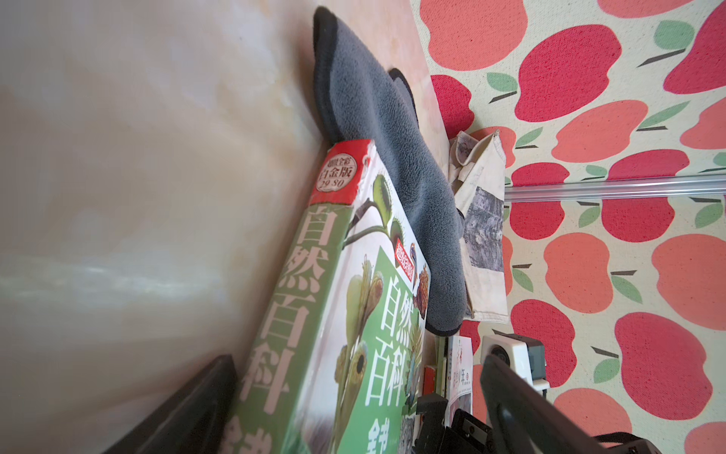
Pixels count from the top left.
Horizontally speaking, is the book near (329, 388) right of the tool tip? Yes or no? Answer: no
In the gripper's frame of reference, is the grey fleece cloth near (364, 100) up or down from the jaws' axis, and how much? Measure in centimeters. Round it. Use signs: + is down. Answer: -8
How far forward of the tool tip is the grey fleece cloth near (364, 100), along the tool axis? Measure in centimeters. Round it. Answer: 9
